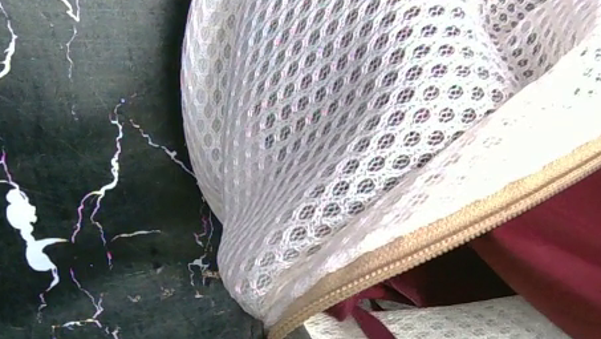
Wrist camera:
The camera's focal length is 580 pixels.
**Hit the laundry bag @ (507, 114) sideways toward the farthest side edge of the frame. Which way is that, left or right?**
Left.

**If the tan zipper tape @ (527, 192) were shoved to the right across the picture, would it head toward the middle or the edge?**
The edge.

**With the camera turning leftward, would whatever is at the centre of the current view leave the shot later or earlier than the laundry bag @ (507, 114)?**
Later.

